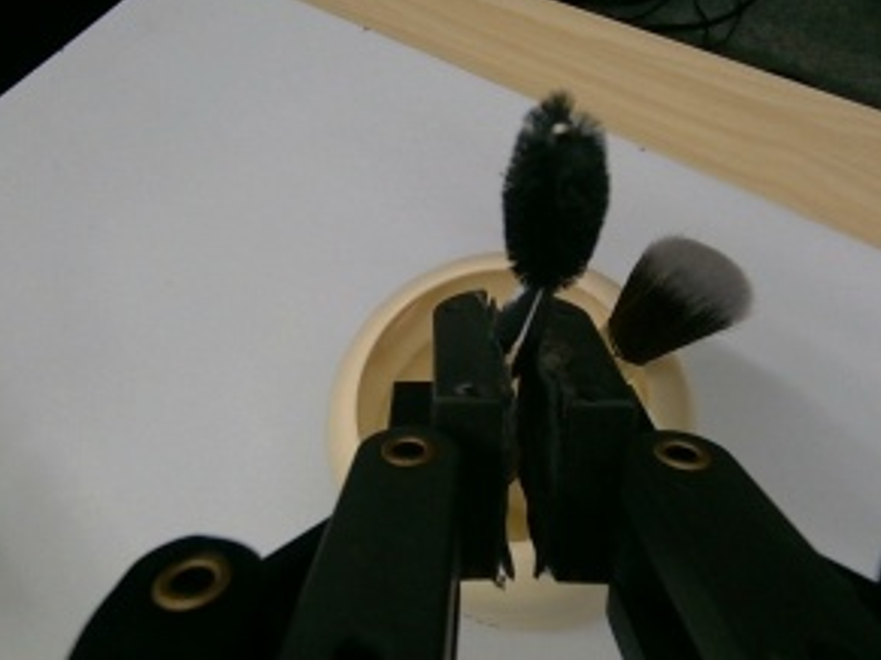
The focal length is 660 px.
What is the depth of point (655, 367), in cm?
17.0
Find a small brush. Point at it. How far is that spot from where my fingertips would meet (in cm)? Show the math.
Where the fingertips would meet: pixel (489, 347), depth ~ 11.2 cm
Small brush: pixel (685, 292), depth ~ 13.8 cm
Forward = object depth - fingertip depth = 13.8 - 11.2 = 2.6 cm
Right of the fingertips ~ 4.3 cm
Down from the fingertips ~ -1.0 cm
Distance = sqrt(forward**2 + right**2 + down**2) = sqrt(2.6**2 + 4.3**2 + (-1.0)**2) = 5.1 cm
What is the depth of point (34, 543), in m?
0.287
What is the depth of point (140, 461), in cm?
29.6
